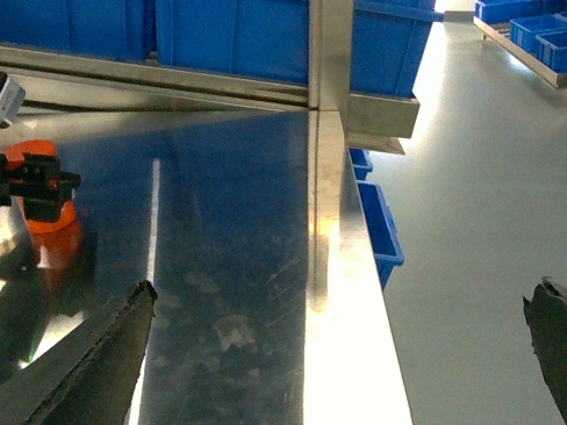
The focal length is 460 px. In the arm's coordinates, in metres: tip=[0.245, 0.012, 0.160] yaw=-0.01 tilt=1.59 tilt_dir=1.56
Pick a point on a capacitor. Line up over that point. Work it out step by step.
Capacitor: at (55, 225)
Spot straight below the gripper: below the picture
Offset right in the picture ≈ -0.257 m
Offset up in the picture ≈ 0.307 m
Picture right, in the arm's axes = (cos(yaw), sin(yaw)) = (cos(-0.01), sin(-0.01)) = (1.000, -0.010)
Picture up, in the arm's axes = (-sin(yaw), cos(yaw)) = (0.010, 1.000)
Move = offset right * picture right + offset up * picture up = -0.257 * (1.000, -0.010) + 0.307 * (0.010, 1.000) = (-0.254, 0.310) m
New position = tip + move = (0.245, 0.012) + (-0.254, 0.310) = (-0.009, 0.322) m
Length of the move = sqrt((-0.254)^2 + 0.310^2) = 0.401 m
Lined up already (within 0.02 m)? 0.401 >= 0.02, so no
